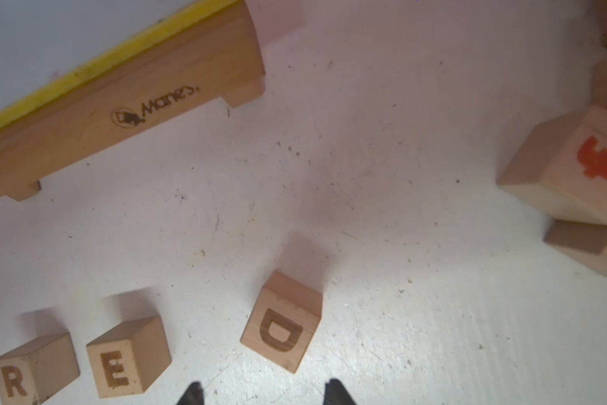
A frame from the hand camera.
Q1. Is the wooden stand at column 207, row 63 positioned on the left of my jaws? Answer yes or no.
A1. Yes

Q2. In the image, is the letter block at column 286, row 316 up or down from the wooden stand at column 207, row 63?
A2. Down

